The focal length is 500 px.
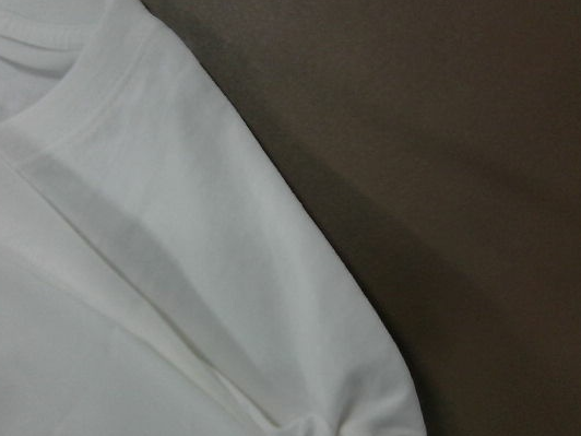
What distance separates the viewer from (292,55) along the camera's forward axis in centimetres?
19.2

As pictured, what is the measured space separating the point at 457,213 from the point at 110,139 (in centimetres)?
13.8

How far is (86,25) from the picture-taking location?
8.29 inches

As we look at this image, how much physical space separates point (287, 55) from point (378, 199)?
6.5cm

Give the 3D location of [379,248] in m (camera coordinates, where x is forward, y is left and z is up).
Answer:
(0.180, -0.032, -0.011)

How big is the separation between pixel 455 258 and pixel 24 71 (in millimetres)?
192

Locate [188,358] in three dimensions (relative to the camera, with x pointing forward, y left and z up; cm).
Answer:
(18.8, 3.8, -5.2)

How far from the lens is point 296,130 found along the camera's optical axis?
19.0 cm

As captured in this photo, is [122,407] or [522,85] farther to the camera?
[122,407]

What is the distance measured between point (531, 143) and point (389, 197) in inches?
1.98

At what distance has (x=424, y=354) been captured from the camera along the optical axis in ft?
0.570

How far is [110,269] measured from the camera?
0.665ft

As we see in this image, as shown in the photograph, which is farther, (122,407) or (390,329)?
(122,407)

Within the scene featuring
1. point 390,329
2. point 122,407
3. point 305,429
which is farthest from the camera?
point 122,407

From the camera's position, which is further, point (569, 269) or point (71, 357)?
point (71, 357)

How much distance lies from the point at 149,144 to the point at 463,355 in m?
0.141

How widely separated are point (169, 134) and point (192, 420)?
0.355ft

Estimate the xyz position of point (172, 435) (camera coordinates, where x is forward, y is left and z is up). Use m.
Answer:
(0.190, 0.045, -0.082)

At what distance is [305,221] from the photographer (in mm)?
179

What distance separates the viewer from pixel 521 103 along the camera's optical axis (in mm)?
171

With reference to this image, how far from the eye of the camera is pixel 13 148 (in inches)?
8.63

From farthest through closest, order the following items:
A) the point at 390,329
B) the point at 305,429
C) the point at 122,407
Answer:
1. the point at 122,407
2. the point at 390,329
3. the point at 305,429

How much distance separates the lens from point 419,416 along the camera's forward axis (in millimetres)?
147
